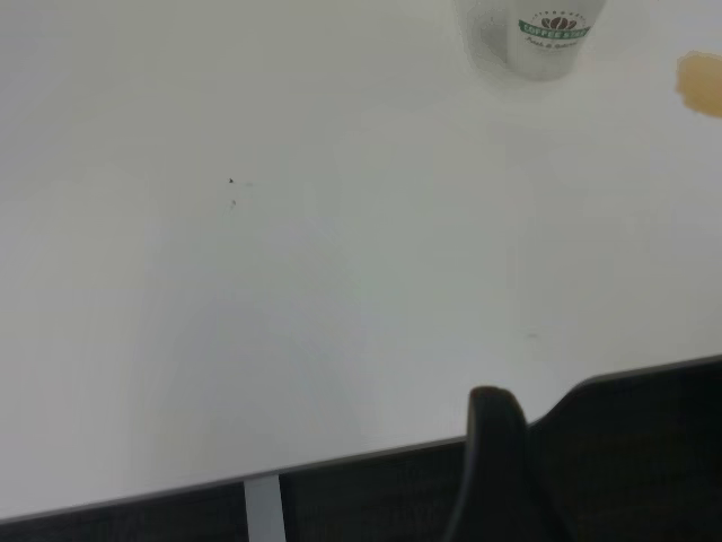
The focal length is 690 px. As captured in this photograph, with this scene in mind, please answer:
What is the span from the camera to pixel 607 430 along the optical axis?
1327 millimetres

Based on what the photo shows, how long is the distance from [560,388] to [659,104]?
269mm

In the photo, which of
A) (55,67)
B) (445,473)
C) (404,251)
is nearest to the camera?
(404,251)

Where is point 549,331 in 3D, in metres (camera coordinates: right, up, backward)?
(0.132, -0.038, -0.506)

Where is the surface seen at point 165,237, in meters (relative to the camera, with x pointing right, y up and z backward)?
(-0.160, 0.033, -0.546)

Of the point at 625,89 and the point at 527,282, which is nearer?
the point at 527,282

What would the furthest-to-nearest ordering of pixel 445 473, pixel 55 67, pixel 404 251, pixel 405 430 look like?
pixel 445 473, pixel 55 67, pixel 404 251, pixel 405 430

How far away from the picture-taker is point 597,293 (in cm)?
51.8

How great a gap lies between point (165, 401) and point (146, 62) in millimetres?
312

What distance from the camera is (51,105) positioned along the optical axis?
603mm

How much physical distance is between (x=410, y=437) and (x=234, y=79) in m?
0.35

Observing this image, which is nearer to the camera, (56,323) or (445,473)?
(56,323)

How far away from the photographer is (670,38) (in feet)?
2.02

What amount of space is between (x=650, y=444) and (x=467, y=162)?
0.96 meters

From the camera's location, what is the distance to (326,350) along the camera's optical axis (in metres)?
0.51

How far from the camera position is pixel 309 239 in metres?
0.54

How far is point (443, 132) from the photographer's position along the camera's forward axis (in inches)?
22.89

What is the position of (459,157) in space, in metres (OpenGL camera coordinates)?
(0.075, 0.101, -0.571)

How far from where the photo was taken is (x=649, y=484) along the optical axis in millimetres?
1290

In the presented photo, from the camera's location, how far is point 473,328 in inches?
20.04

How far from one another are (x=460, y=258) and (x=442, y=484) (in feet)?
2.76

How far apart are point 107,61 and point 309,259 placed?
272 millimetres

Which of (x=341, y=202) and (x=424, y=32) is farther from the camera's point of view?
(x=424, y=32)
